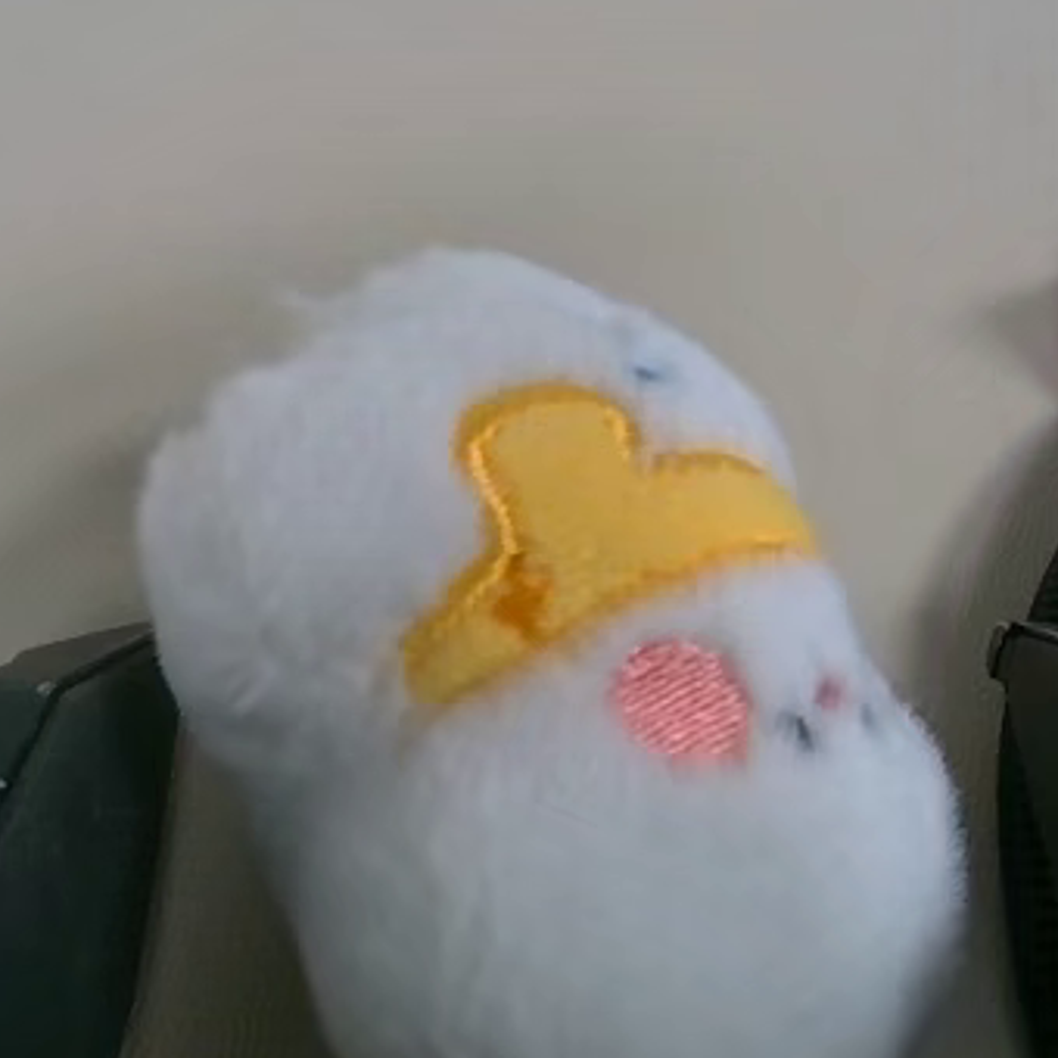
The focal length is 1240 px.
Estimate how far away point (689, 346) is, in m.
0.097
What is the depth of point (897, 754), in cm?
8.0
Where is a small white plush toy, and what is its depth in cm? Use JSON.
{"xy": [561, 838], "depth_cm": 7.2}
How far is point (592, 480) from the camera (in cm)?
8.3
